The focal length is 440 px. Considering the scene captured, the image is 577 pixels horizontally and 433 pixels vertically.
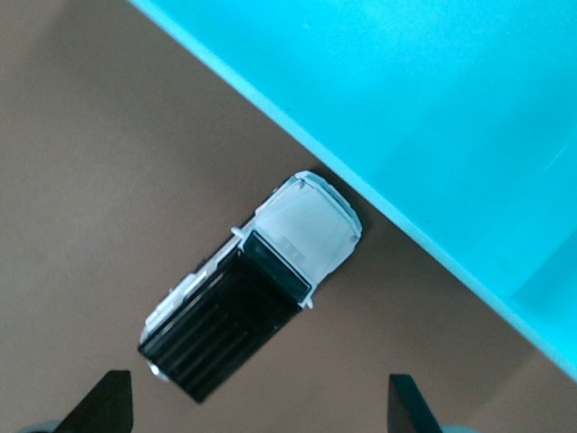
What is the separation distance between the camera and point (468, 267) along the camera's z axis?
25.4 cm

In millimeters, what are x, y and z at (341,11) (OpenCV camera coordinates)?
(28, -109, 233)

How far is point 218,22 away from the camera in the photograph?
232 millimetres

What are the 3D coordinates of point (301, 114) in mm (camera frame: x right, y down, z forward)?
(7, -56, 240)

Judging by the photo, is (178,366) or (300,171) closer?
(178,366)

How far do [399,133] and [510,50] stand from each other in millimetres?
75

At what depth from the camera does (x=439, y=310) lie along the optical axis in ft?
0.84

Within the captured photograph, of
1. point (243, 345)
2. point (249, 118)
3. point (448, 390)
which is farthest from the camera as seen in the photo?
point (448, 390)

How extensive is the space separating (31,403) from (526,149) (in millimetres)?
325

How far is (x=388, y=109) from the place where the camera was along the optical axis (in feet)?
0.79

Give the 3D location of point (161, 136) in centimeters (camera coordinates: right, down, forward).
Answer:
(-6.9, -4.4, 24.0)

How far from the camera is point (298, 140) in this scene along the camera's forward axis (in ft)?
0.79

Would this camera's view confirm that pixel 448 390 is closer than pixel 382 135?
No

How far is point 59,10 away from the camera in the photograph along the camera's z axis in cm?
23.0

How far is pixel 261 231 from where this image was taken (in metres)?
0.22

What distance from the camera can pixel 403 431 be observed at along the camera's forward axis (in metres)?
0.12

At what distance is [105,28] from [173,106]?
0.173 ft

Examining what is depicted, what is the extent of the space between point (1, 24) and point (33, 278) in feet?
0.45

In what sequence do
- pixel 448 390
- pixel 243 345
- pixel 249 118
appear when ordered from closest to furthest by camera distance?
pixel 243 345 < pixel 249 118 < pixel 448 390

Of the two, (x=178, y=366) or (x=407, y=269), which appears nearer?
(x=178, y=366)

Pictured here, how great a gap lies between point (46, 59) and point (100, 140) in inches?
1.96

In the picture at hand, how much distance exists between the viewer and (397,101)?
0.24 meters
